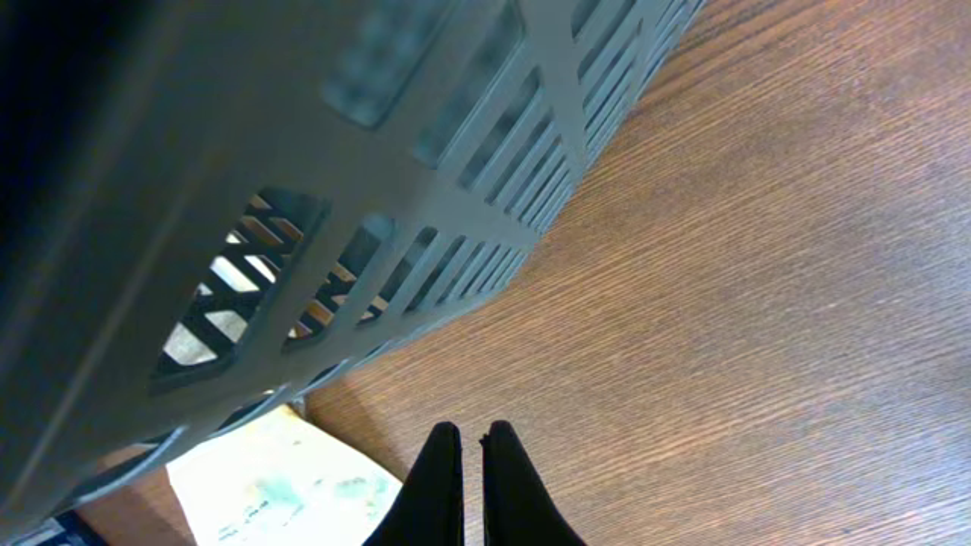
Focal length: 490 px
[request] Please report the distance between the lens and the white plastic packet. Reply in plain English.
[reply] Somewhere near 0.283 m.
